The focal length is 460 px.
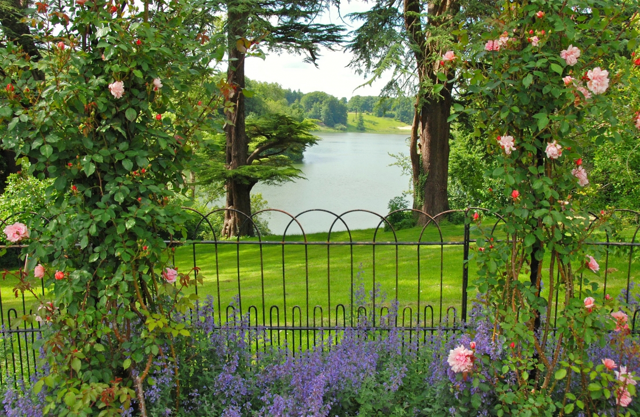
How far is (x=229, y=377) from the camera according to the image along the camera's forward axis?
2783 millimetres

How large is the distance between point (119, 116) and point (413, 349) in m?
2.35

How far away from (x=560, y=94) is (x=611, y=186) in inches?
358

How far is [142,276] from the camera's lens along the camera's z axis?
2580 millimetres

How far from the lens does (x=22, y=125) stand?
2268 mm

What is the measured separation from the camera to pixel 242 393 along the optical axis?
276 centimetres

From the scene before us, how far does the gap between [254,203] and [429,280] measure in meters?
13.5

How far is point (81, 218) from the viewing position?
236cm

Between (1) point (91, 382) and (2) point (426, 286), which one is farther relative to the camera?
(2) point (426, 286)

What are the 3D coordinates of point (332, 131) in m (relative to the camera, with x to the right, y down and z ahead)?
(0.99, -6.04, 36.47)

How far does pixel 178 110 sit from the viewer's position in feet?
8.76

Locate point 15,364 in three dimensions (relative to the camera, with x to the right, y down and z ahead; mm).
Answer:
(-2874, 1476, 4379)

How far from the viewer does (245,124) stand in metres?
13.9

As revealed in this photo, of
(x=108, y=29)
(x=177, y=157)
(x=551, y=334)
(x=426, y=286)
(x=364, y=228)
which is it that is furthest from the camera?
(x=364, y=228)

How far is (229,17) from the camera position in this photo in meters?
11.6

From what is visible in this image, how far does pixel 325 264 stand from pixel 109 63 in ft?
23.3

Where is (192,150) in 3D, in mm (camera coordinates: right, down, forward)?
(-748, -342, 2725)

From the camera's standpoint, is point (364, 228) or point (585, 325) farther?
point (364, 228)

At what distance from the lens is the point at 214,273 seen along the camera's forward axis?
9.33m

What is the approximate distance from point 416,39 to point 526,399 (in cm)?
1070

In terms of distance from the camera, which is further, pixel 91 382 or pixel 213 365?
pixel 213 365

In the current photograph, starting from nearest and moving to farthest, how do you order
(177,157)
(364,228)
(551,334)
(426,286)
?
1. (177,157)
2. (551,334)
3. (426,286)
4. (364,228)

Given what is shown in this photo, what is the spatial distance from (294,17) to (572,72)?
1121 cm
